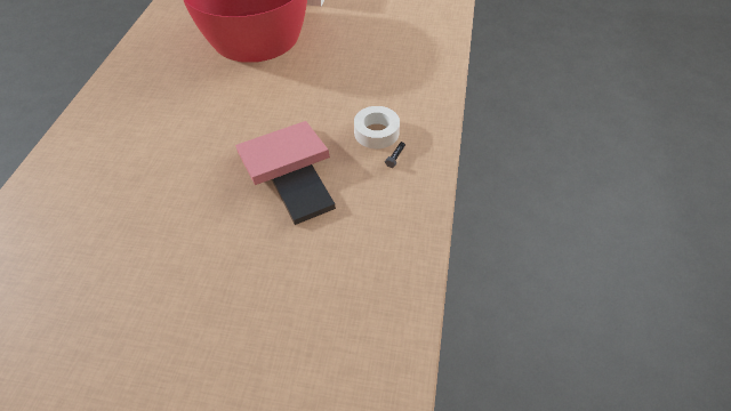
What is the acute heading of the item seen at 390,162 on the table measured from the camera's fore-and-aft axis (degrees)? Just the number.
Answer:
28
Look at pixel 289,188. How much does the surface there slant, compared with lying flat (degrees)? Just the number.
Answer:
0
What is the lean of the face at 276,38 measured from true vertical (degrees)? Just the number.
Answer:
16
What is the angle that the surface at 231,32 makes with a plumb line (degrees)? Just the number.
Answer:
10
